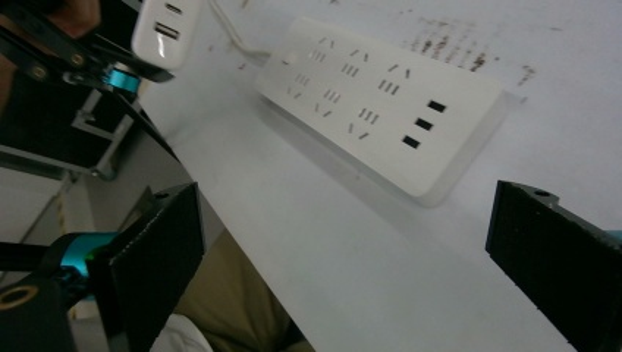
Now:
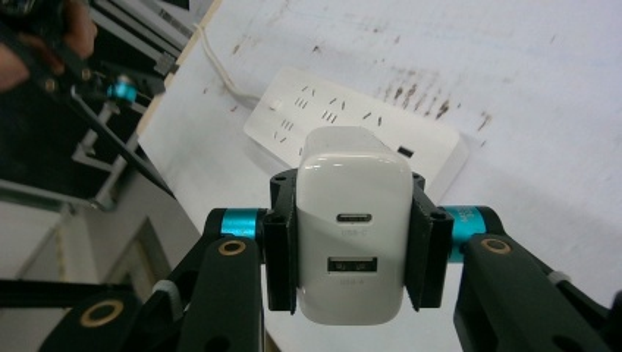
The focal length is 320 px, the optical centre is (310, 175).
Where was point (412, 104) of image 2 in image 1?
[443, 58]
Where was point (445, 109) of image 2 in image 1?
[480, 62]
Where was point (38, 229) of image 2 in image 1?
[39, 196]
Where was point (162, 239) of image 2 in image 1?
hidden
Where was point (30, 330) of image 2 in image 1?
hidden
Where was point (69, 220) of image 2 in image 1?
[70, 188]
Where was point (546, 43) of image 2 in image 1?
out of view
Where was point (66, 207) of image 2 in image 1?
[67, 175]
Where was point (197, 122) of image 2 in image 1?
[202, 81]
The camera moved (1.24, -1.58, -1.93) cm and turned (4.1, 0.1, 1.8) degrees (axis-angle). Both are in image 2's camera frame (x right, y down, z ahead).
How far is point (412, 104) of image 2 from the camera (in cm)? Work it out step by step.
In image 1: (443, 58)
Lens distortion: small
With the camera's turn undone = (443, 58) rotated by (-4.1, -0.1, -1.8) degrees = (436, 79)
Disparity in y = 79 − 104 = -25 px
Pixels from centre = 79 − 175 = -96 px
Depth = (focal length × move down − pixels from centre × move ahead) ÷ disparity = (320 × (-1.58) − (-96) × (-1.93)) ÷ (-25) = (-505.6 − 185.28) ÷ (-25) = -690.88 ÷ (-25) = 27.6 cm
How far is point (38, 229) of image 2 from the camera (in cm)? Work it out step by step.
In image 1: (39, 196)
Lens distortion: small
With the camera's turn undone = (39, 196) rotated by (-4.1, -0.1, -1.8) degrees = (37, 228)
Disparity in x = 37 − 38 = -1 px, too small to triangulate
Estimated depth ≈ 253.4 cm
